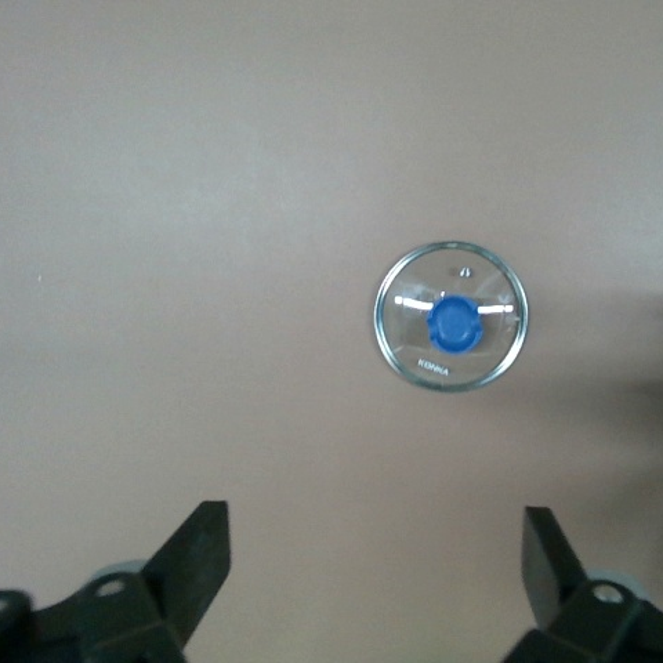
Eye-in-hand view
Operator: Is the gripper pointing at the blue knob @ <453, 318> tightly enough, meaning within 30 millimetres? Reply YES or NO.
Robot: NO.
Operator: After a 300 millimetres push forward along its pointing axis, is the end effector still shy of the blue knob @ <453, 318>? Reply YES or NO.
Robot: YES.
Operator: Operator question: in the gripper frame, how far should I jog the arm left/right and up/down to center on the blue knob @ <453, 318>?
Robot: Right by 55 millimetres, up by 47 millimetres.
